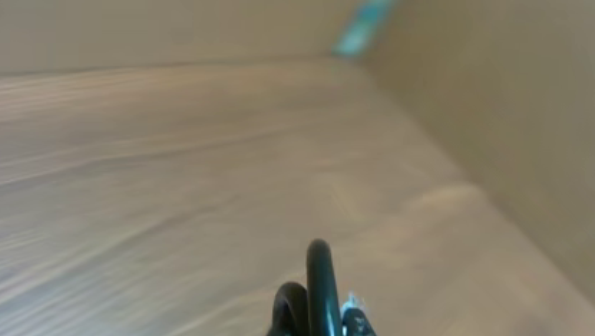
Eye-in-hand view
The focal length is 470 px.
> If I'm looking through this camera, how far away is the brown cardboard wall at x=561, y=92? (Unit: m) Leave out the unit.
0.766
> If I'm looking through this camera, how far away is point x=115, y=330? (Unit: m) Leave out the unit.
0.436
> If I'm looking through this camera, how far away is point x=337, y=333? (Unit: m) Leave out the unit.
0.082
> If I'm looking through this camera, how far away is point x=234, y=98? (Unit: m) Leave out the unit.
0.756
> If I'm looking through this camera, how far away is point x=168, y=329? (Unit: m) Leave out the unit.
0.457
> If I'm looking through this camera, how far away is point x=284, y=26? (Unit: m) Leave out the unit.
0.848
